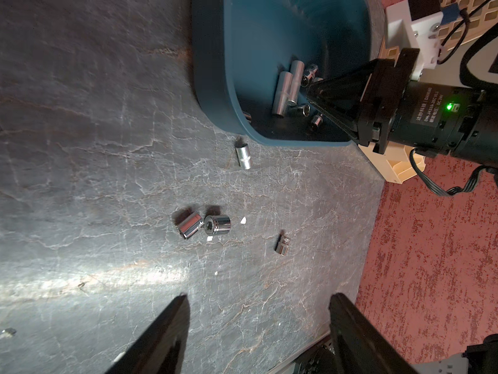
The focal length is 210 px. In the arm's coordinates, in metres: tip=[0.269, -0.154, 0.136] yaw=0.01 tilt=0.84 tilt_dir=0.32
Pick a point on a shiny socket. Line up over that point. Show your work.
Shiny socket: at (243, 157)
Spot straight below the gripper: (152, 223)
Gap right in the image: about 0.095 m
Gap up in the image: about 0.045 m
Image right, in the arm's axes = (cos(yaw), sin(yaw)) = (cos(0.01), sin(0.01)) = (1.000, 0.010)
Image up, in the arm's axes = (-sin(yaw), cos(yaw)) = (-0.010, 1.000)
Move = gap right * image right + gap up * image up = 0.095 * (1.000, 0.010) + 0.045 * (-0.010, 1.000) = (0.095, 0.046) m
Goal = tip + move = (0.269, -0.154) + (0.095, 0.046) = (0.364, -0.108) m
Length of the move = sqrt(0.095^2 + 0.046^2) = 0.106 m
Lined up before the move (within 0.02 m)? 0.106 >= 0.02, so no
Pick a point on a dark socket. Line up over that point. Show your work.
Dark socket: at (282, 245)
Spot straight below the gripper: (152, 223)
Gap right in the image: about 0.169 m
Gap up in the image: about -0.081 m
Image right, in the arm's axes = (cos(yaw), sin(yaw)) = (cos(0.01), sin(0.01)) = (1.000, 0.010)
Image up, in the arm's axes = (-sin(yaw), cos(yaw)) = (-0.010, 1.000)
Move = gap right * image right + gap up * image up = 0.169 * (1.000, 0.010) + (-0.081) * (-0.010, 1.000) = (0.170, -0.079) m
Goal = tip + move = (0.269, -0.154) + (0.170, -0.079) = (0.439, -0.233) m
Length of the move = sqrt(0.170^2 + (-0.079)^2) = 0.187 m
Lined up before the move (within 0.02 m)? 0.187 >= 0.02, so no
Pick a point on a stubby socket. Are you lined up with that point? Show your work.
Stubby socket: at (189, 223)
Spot straight below the gripper: (152, 223)
Gap right in the image: about 0.027 m
Gap up in the image: about -0.004 m
Image right, in the arm's axes = (cos(yaw), sin(yaw)) = (cos(0.01), sin(0.01)) = (1.000, 0.010)
Image up, in the arm's axes = (-sin(yaw), cos(yaw)) = (-0.010, 1.000)
Move = gap right * image right + gap up * image up = 0.027 * (1.000, 0.010) + (-0.004) * (-0.010, 1.000) = (0.027, -0.004) m
Goal = tip + move = (0.269, -0.154) + (0.027, -0.004) = (0.296, -0.158) m
Length of the move = sqrt(0.027^2 + (-0.004)^2) = 0.027 m
Lined up (within 0.02 m)? 0.027 >= 0.02, so no
